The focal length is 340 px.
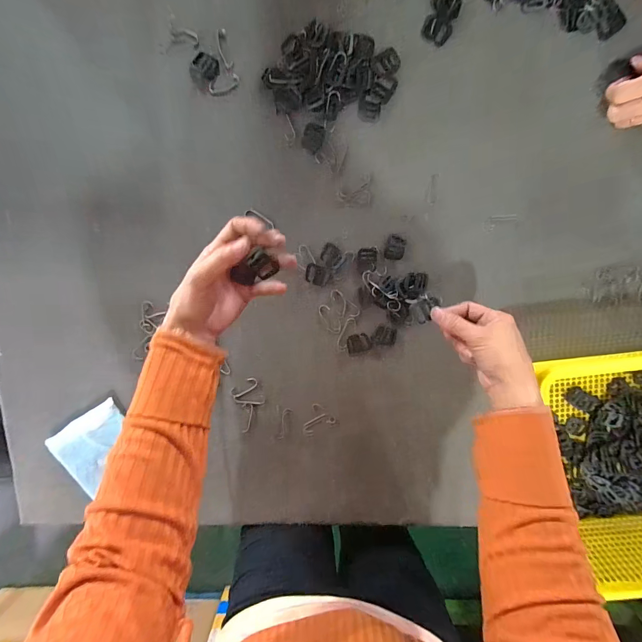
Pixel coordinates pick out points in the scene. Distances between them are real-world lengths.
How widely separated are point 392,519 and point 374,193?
473 millimetres

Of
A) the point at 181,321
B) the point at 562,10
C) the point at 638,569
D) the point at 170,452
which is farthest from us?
the point at 638,569

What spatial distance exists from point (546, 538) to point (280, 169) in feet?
1.516

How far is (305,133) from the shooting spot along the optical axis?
0.416 metres

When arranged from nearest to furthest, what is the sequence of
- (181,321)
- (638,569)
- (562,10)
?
1. (181,321)
2. (562,10)
3. (638,569)

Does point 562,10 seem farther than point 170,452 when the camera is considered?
Yes

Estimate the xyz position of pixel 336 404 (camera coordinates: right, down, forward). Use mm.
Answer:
(22, 118, 476)

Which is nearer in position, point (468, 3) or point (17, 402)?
point (468, 3)

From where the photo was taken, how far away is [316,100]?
405 millimetres

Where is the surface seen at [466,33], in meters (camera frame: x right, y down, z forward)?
(0.172, -0.340, 0.397)

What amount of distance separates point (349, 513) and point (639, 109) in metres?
0.628

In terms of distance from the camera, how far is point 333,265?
438mm

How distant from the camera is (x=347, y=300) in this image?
447 mm

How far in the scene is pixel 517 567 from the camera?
0.891 feet

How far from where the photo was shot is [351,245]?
0.437 meters

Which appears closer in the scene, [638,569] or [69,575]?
[69,575]

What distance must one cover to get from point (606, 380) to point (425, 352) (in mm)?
255

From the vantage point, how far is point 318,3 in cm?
39.5

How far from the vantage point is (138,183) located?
0.436 meters

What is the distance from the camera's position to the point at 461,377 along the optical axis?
0.460 m

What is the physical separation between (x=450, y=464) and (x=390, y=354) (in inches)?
7.44

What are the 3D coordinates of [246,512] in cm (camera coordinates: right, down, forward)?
(-11.1, 28.5, 50.0)

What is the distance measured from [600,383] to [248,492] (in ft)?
1.721
